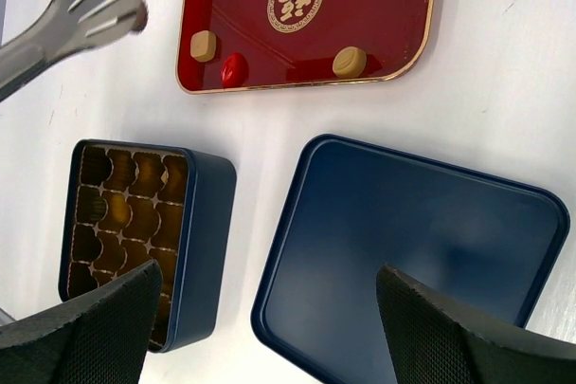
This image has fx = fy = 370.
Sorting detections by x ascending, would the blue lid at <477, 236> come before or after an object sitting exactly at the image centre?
after
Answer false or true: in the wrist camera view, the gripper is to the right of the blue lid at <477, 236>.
false
